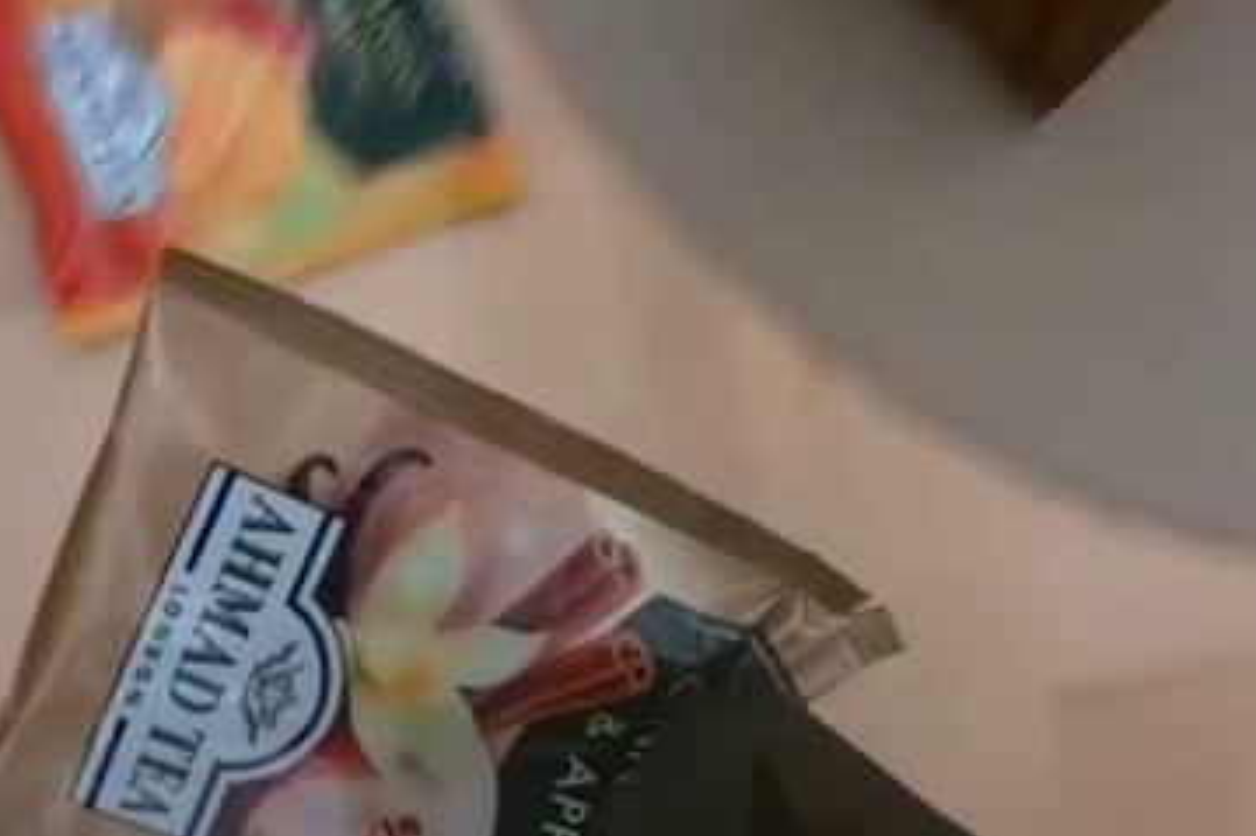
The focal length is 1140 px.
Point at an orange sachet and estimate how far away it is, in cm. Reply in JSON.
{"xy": [222, 89], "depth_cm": 17.9}
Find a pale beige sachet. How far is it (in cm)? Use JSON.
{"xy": [379, 701], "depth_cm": 11.0}
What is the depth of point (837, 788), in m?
0.08
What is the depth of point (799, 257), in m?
0.19
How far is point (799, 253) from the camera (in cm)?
19.0
